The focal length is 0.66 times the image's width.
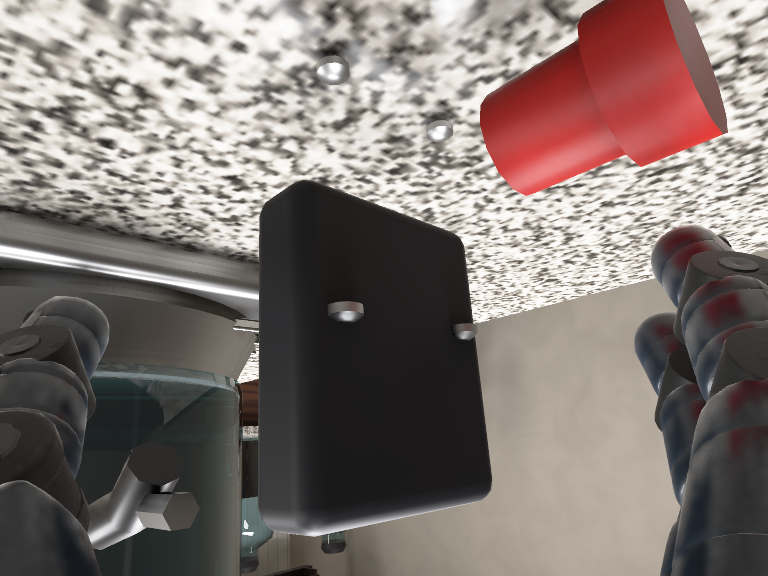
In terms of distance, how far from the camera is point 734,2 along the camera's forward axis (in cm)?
17.7

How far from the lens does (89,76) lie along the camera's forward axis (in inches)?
7.47

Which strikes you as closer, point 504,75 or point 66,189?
point 504,75

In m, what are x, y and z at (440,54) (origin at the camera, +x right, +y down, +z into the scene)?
(0.021, -0.087, 0.191)

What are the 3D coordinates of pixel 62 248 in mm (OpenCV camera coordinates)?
(-181, -22, 290)

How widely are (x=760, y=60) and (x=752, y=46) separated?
0.012 m

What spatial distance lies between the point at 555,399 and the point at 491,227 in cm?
367.0

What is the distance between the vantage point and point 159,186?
26.9cm

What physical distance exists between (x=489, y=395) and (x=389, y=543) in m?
1.721

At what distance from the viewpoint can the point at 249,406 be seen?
2722 millimetres

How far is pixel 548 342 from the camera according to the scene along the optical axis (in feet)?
12.584

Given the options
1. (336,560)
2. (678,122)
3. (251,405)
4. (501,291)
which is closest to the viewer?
(678,122)

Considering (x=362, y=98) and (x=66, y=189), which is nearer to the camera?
(x=362, y=98)

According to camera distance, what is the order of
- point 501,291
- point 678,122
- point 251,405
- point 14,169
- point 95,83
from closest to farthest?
point 678,122
point 95,83
point 14,169
point 501,291
point 251,405

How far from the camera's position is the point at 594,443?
347.9 cm

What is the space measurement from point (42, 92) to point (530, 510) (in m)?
4.093

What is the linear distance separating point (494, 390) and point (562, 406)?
0.580m

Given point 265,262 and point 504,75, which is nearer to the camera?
point 265,262

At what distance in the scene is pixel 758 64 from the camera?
0.684 ft

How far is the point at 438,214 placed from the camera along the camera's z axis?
0.326 meters

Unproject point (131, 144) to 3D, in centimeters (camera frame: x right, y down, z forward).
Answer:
(-11.4, -6.5, 23.2)

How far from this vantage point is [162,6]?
6.41 inches

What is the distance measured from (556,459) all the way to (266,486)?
3897mm
